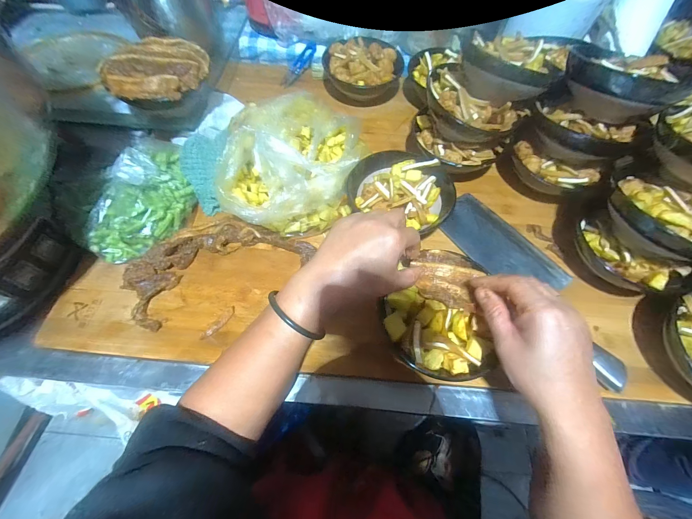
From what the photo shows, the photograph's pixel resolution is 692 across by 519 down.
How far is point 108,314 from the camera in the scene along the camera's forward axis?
1.107 feet

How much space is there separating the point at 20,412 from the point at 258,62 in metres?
1.036

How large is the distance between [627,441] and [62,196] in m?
1.371

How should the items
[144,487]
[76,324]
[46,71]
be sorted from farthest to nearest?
[46,71] → [76,324] → [144,487]

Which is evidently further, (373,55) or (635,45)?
(635,45)

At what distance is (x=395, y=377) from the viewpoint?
0.317 metres

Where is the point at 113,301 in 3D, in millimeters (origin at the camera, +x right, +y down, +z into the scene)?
(-262, 48, 342)

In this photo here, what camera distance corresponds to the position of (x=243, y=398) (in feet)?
0.797

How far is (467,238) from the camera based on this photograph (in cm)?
39.7

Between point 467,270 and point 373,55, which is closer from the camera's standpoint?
point 467,270

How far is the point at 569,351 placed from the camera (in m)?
0.205

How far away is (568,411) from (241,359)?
24.0cm

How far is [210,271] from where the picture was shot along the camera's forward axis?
370 millimetres

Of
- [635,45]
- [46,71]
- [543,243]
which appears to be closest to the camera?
[543,243]

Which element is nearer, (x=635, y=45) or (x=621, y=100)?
(x=621, y=100)

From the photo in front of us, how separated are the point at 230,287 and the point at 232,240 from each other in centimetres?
6.2

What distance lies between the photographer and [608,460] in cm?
20.5

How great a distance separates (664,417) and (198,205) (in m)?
0.596

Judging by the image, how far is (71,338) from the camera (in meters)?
0.322

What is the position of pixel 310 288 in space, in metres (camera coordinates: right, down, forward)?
(-0.028, 0.023, 0.242)

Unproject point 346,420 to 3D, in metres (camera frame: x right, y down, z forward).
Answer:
(0.000, 0.314, 0.592)

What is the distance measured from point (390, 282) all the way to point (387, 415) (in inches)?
17.29

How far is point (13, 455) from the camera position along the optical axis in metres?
0.770
